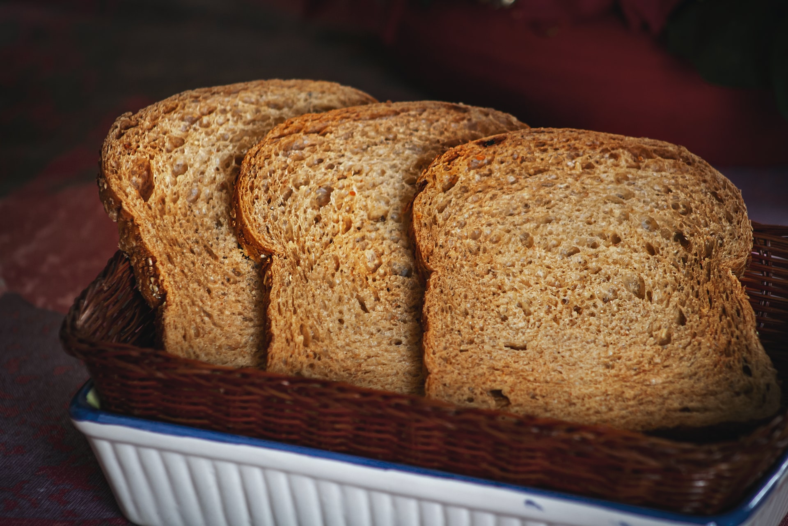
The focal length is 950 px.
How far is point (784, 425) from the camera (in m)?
0.24
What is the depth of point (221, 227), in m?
0.32
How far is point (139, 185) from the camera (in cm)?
31.5
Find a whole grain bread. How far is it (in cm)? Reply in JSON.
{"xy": [589, 283], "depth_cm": 28.9}
